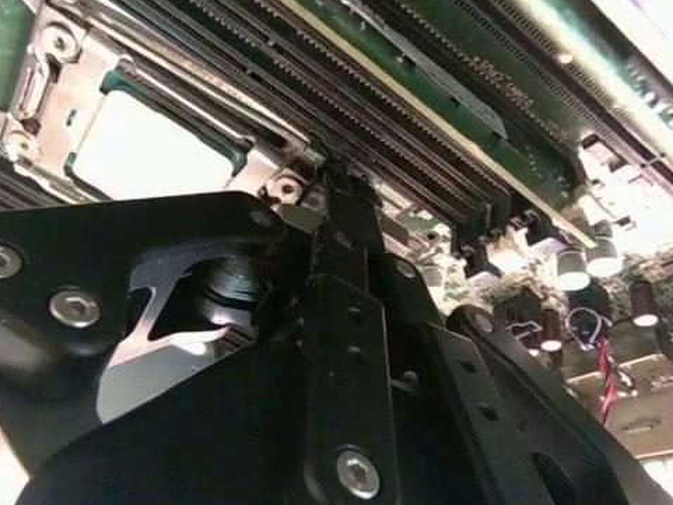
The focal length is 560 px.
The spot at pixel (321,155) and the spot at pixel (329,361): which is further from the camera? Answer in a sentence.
Given the spot at pixel (321,155) and the spot at pixel (329,361), the farther one from the lens is the spot at pixel (321,155).

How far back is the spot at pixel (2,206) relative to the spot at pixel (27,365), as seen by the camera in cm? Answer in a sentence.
With the spot at pixel (27,365) set to zero depth, the spot at pixel (2,206) sits at 12.5 cm.

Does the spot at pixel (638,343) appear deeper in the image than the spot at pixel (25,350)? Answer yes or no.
yes

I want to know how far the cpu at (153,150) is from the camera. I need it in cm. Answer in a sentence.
In camera coordinates, the cpu at (153,150) has a depth of 15.1 cm.

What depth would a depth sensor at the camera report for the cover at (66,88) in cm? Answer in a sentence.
The range from the camera to the cover at (66,88) is 14.0 cm.

